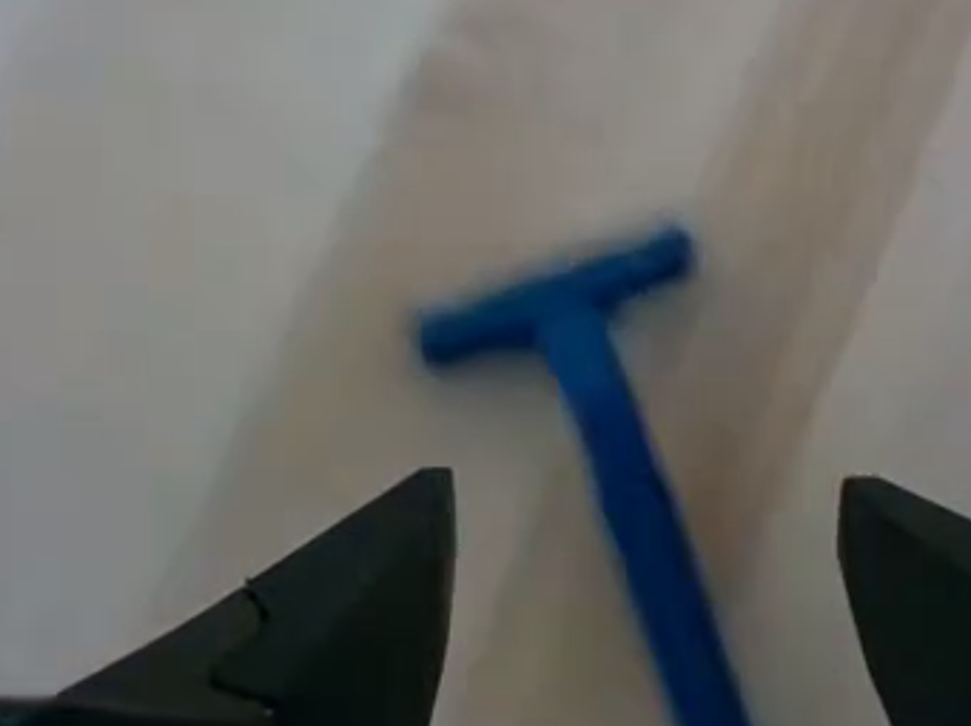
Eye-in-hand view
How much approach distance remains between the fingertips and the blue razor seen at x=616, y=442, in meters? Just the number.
0.030
